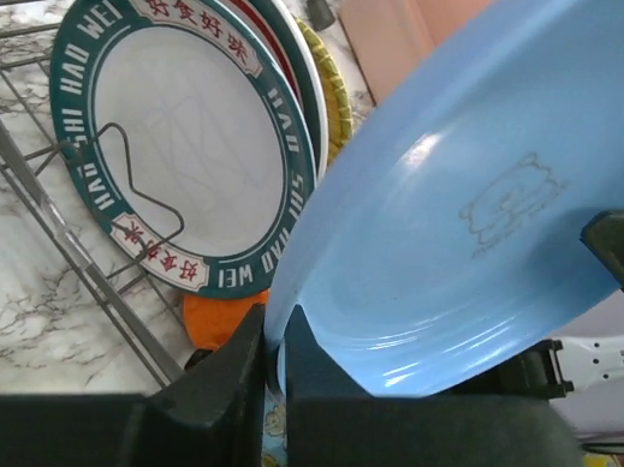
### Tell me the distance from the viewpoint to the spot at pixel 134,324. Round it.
Roughly 32 centimeters from the viewpoint.

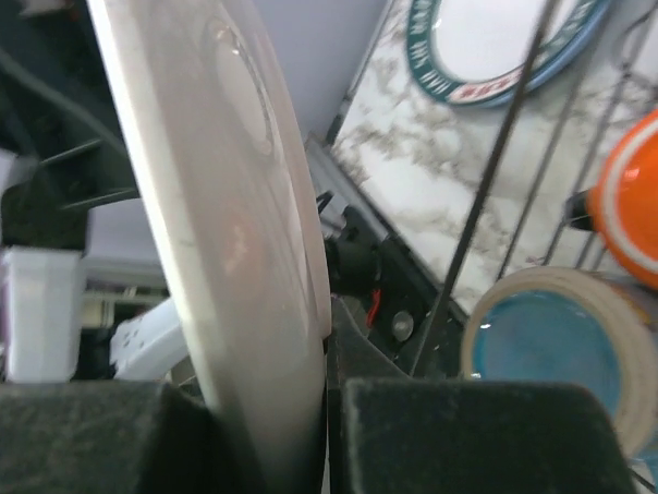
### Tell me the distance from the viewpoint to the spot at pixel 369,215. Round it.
Roughly 53 centimeters from the viewpoint.

